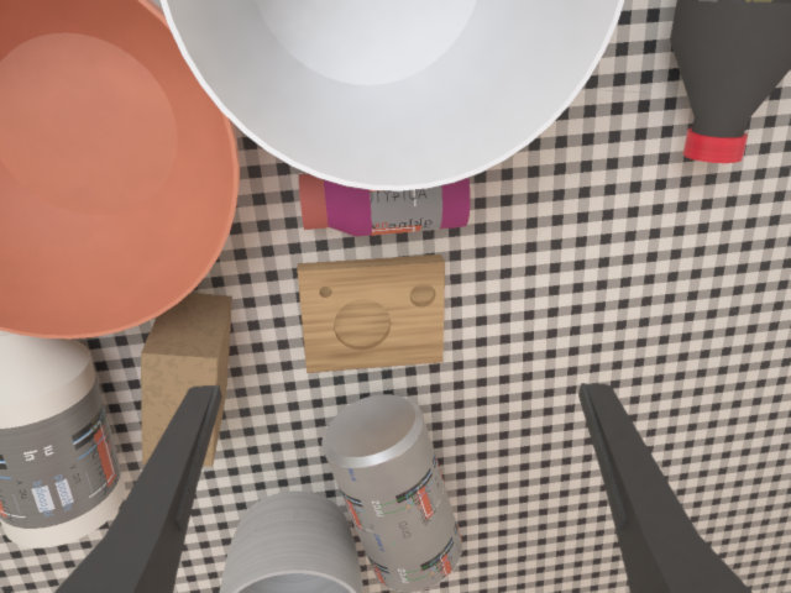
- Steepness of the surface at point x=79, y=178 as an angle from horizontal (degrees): 0 degrees
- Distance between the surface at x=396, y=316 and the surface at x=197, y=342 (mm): 121 mm
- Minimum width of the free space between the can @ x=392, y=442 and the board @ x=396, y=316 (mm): 22 mm
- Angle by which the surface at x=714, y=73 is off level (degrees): 54 degrees
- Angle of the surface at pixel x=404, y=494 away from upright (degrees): 74 degrees
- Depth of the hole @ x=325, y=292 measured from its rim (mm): 6 mm
